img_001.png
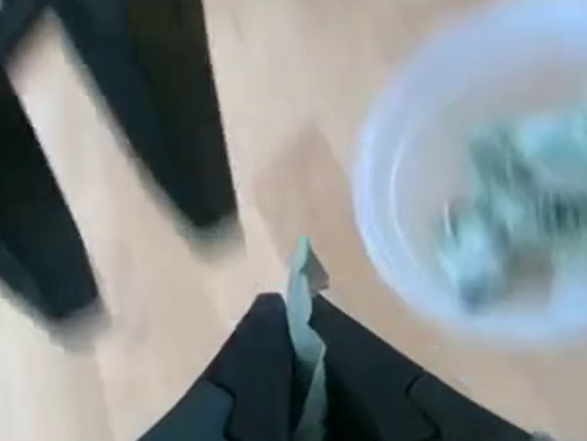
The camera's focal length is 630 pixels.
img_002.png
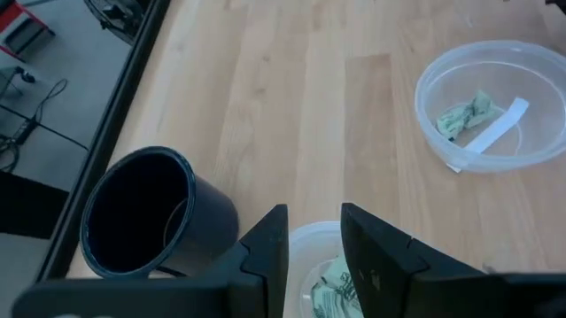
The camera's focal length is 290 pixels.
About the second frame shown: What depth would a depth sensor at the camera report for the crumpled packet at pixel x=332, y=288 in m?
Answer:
0.218 m
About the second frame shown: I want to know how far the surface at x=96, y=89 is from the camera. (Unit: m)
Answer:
2.188 m
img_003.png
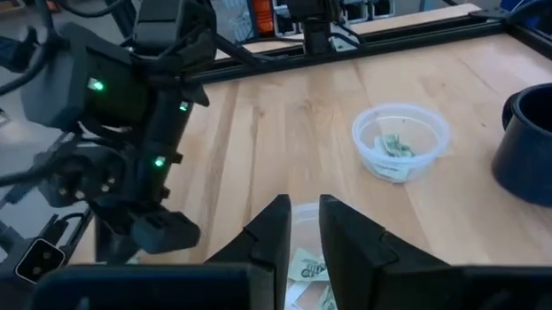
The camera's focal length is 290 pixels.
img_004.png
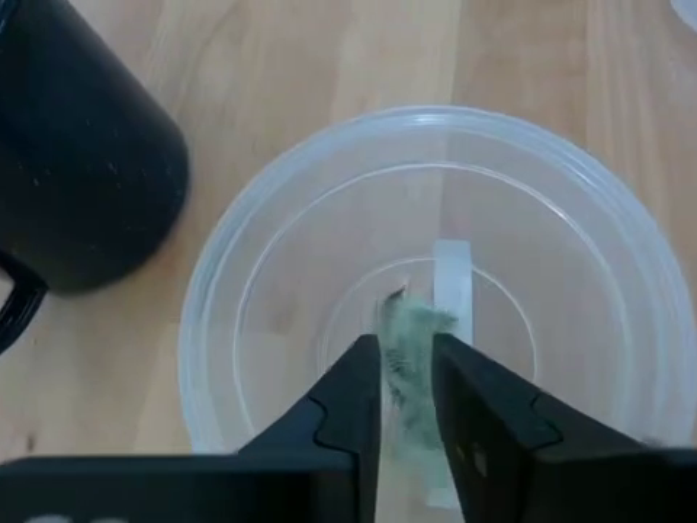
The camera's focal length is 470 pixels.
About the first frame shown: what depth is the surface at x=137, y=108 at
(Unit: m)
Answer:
0.094 m
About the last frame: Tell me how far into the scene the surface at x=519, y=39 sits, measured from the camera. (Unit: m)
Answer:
0.183 m
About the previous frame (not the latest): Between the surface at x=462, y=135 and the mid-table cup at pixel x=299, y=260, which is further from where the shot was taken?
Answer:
The surface at x=462, y=135
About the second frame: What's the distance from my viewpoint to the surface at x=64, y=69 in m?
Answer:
2.468 m
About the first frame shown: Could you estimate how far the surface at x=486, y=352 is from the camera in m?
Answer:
0.238 m
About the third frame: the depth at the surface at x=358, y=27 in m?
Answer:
0.659 m
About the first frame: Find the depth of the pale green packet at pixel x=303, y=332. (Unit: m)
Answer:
0.090 m
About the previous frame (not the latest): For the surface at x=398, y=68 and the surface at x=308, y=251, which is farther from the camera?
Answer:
The surface at x=398, y=68
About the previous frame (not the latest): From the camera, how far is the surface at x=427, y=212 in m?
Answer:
0.309 m
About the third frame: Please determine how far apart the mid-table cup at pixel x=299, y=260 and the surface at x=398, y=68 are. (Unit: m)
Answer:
0.410 m
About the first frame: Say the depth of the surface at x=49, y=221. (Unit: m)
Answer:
0.122 m
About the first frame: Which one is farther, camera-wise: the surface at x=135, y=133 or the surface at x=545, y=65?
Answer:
The surface at x=545, y=65
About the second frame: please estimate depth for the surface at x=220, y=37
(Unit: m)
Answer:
0.421 m
